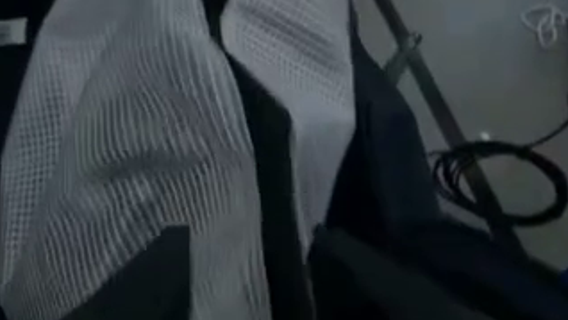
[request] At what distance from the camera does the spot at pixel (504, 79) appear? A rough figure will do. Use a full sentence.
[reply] Along the camera's viewing axis, the spot at pixel (504, 79) is 210 cm out.
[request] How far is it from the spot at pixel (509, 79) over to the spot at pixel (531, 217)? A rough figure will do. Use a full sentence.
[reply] The segment joining the spot at pixel (509, 79) and the spot at pixel (531, 217) has a length of 67 cm.
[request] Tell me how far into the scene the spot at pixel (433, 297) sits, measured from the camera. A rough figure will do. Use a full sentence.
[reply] From the lens, the spot at pixel (433, 297) is about 8 cm away.
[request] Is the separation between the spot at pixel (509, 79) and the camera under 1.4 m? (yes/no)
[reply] No
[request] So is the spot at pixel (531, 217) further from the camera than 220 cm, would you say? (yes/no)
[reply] No
